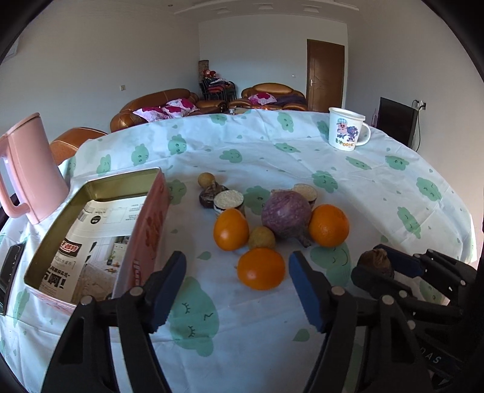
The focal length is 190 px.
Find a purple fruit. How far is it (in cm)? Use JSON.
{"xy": [286, 212], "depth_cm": 16.3}
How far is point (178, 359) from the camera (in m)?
0.098
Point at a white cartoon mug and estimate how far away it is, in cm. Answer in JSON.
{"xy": [347, 133], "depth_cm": 36.4}
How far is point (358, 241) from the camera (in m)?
0.179
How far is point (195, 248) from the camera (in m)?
0.184
